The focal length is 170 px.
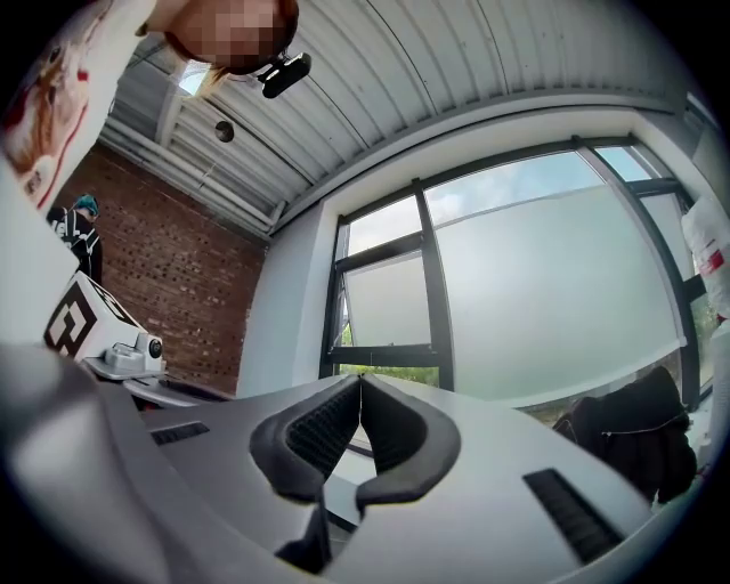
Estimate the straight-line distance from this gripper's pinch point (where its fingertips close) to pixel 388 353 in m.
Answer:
1.042

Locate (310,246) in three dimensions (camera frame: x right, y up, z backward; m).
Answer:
(-0.486, 0.401, -1.566)

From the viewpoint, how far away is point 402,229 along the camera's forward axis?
1.470 m

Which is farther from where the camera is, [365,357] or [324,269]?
[324,269]

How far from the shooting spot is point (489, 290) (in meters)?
0.913

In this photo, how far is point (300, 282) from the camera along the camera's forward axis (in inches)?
56.84

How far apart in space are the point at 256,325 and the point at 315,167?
74.72 inches

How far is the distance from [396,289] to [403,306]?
15.8cm

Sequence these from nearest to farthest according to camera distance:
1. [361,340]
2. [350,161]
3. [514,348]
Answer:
[514,348]
[361,340]
[350,161]

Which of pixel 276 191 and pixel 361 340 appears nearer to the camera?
pixel 361 340

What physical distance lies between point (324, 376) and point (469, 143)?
2.299 meters

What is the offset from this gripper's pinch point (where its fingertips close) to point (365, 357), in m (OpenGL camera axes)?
(0.030, -0.424, -1.049)

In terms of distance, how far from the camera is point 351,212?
6.307 feet

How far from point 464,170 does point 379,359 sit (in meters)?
1.760

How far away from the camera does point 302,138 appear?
135.8 cm

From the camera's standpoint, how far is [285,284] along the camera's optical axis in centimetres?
158.9

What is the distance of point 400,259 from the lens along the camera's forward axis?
1.392m

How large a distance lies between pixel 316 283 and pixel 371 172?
46.23 inches

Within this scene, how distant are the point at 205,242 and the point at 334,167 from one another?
1.740m

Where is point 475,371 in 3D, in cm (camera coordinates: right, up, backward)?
(63.2, -46.0, -81.4)

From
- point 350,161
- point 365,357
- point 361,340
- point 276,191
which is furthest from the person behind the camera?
point 276,191

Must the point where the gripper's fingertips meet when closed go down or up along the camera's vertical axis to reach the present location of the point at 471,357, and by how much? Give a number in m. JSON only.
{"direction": "down", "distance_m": 0.337}

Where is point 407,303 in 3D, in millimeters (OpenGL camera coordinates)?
(331, -107, -1230)

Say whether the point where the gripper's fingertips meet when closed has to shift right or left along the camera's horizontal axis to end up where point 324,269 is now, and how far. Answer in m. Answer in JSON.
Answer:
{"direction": "left", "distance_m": 0.348}

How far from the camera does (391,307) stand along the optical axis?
1.301 meters

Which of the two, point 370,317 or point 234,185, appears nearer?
point 370,317

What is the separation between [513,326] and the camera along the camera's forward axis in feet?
2.530
